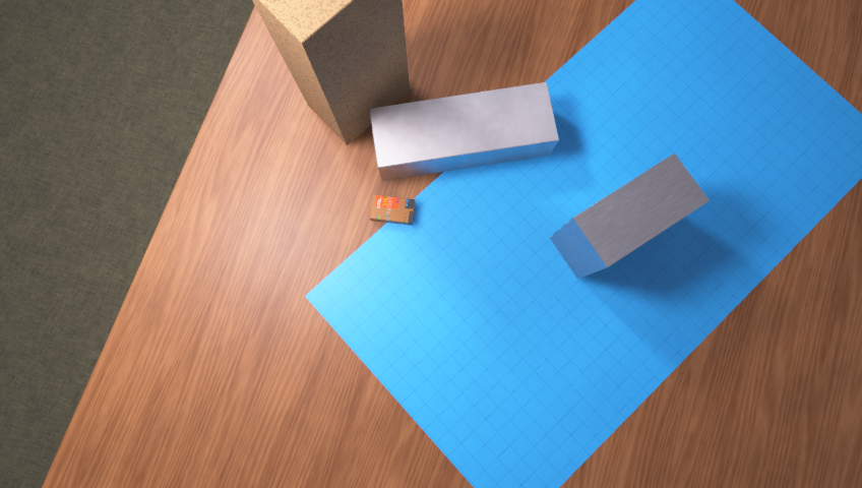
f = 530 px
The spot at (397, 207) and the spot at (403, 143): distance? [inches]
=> 3.1 inches
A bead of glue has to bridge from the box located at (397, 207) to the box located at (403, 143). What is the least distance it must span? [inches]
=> 0.8 inches
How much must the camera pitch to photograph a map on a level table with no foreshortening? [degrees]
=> 10 degrees
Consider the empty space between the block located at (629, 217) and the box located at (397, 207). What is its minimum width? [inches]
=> 6.7 inches
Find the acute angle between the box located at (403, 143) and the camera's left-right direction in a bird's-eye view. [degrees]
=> 9 degrees
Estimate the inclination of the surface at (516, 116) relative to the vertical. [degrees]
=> 90 degrees
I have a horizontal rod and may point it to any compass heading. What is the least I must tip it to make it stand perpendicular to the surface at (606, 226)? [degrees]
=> 90 degrees
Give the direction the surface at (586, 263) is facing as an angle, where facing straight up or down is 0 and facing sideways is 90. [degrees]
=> 90 degrees
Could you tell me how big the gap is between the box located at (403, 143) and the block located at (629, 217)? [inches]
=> 3.4 inches
